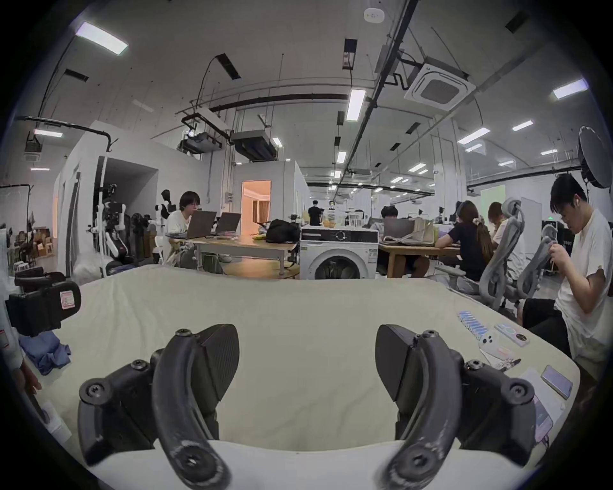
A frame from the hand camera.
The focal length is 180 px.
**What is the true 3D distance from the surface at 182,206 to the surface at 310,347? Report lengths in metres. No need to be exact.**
~1.82 m

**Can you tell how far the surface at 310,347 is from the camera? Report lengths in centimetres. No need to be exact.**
It's roughly 41 cm from the lens.

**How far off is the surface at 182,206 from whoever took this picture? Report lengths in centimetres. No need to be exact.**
The camera is 154 cm from the surface at 182,206.

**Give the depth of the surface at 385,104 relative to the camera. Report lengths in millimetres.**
Its depth is about 4148 mm.

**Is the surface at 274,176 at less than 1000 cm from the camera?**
Yes.

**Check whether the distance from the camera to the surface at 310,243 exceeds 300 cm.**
No.

